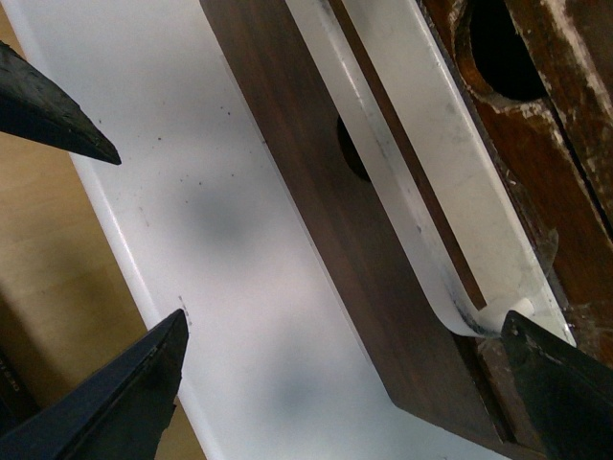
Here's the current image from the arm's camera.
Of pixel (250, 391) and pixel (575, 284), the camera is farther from pixel (250, 391).
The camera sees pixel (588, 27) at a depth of 9.7 cm.
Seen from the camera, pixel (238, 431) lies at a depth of 24.4 cm.
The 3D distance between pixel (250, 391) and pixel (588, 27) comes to 24.5 cm.
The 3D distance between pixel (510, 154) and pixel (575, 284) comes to 4.6 cm.
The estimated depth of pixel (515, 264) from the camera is 12.9 cm.
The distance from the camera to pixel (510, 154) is 12.1 cm.
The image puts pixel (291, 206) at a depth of 28.4 cm.
